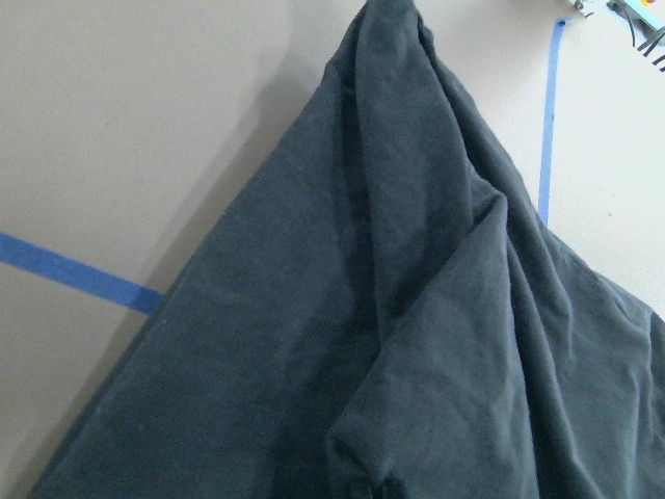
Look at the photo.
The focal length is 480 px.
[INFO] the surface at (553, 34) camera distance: 41 centimetres
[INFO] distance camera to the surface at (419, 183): 21 centimetres
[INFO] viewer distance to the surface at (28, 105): 19 centimetres
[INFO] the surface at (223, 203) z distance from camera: 22 centimetres
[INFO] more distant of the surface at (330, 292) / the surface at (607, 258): the surface at (607, 258)
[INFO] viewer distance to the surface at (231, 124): 24 centimetres
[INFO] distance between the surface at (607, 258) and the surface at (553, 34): 20 centimetres
